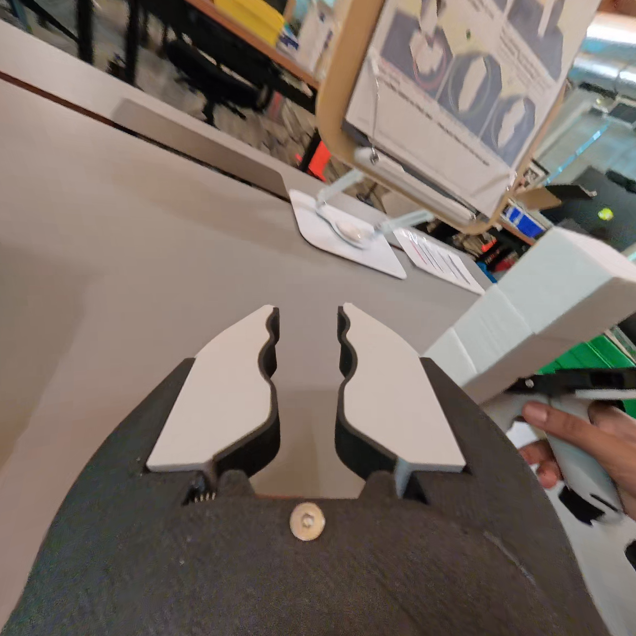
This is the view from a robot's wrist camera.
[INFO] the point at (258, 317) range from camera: 11.4 cm
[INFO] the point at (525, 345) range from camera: 17.1 cm
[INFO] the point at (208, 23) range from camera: 128.6 cm
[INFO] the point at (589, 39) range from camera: 453.0 cm
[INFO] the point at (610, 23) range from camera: 426.6 cm
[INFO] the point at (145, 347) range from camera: 19.8 cm
